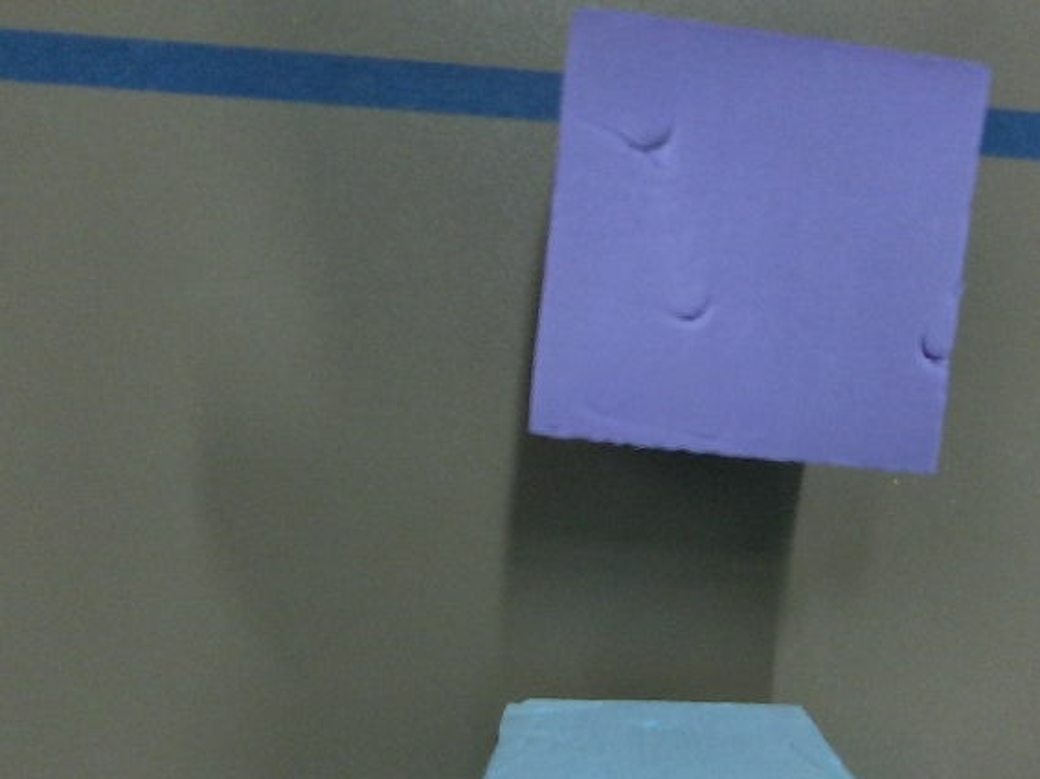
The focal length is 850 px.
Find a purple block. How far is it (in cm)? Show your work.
Position in the image: (754, 285)
Endpoints: (552, 220), (962, 271)
Apparent size = sqrt((962 - 552)**2 + (271 - 220)**2) = 413 px
Physical size ~ 5.9 cm
Distance from the camera = focal length * physical size / apparent size = 850 * 5.9 / 413 = 12.1 cm
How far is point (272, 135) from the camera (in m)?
0.169
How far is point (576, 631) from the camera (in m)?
0.184
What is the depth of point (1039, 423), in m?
0.186
